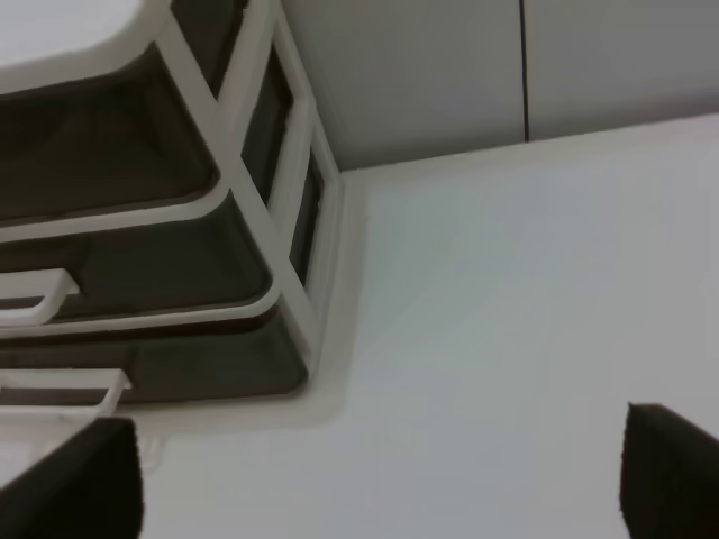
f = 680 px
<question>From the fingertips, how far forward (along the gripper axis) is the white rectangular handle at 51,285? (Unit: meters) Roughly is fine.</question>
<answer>0.28</answer>
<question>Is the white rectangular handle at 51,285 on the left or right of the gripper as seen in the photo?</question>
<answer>left</answer>
